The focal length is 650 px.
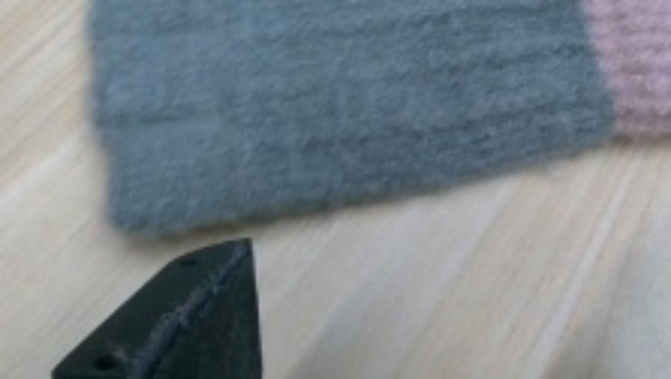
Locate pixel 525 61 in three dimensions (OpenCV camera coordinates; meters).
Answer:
(0.040, -0.027, 0.133)

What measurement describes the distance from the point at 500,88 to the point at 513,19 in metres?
0.016

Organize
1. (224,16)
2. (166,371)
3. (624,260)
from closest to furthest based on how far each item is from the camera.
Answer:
1. (166,371)
2. (624,260)
3. (224,16)

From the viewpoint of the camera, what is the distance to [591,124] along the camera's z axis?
13.1 centimetres

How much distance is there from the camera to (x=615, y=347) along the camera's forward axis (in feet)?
0.380

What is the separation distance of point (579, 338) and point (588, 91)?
5.1 centimetres

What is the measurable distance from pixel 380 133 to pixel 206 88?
36 mm

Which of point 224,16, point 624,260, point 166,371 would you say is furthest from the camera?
point 224,16

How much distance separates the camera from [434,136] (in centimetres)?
12.9

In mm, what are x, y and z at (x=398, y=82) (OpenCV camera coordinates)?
(13, -22, 134)

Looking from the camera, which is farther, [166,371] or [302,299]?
[302,299]

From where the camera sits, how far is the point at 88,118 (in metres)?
0.146

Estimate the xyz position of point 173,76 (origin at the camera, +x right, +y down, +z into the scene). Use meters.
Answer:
(-0.032, -0.022, 0.140)

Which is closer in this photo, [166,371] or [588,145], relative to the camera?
[166,371]

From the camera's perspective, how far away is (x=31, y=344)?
12.4cm

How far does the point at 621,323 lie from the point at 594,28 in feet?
0.202

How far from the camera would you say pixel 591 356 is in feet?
0.378

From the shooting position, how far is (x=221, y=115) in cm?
13.4

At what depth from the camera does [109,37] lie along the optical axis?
0.147 metres

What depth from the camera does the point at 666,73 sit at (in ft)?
0.418

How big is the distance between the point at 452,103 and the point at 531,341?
5.0 centimetres

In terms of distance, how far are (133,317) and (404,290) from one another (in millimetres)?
61

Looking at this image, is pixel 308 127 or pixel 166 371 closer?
pixel 166 371
